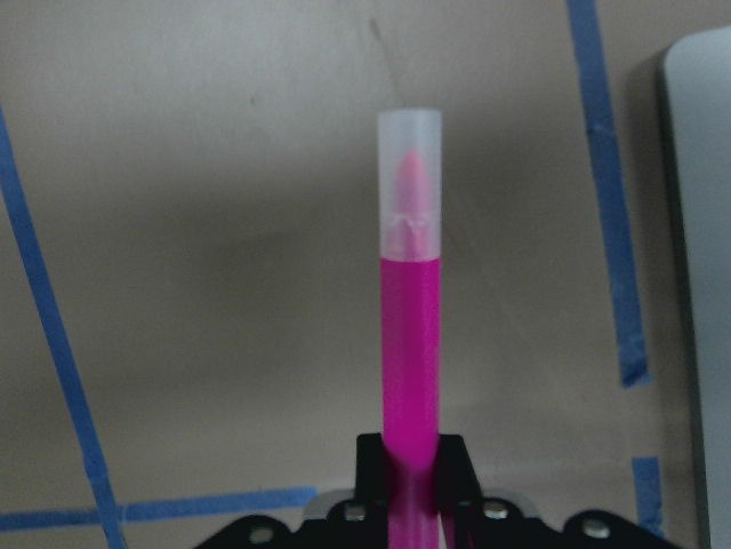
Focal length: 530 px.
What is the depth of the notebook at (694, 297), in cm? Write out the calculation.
Physical size ≈ 17.4 cm
Edges: (694, 34), (694, 487)
Size in the image = 487 - 34 = 453 px
Distance = focal length · physical size / size in the image = 530 · 17.4 / 453 = 20.4 cm
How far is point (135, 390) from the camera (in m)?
0.24
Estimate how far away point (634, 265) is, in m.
0.20
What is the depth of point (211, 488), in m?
0.24
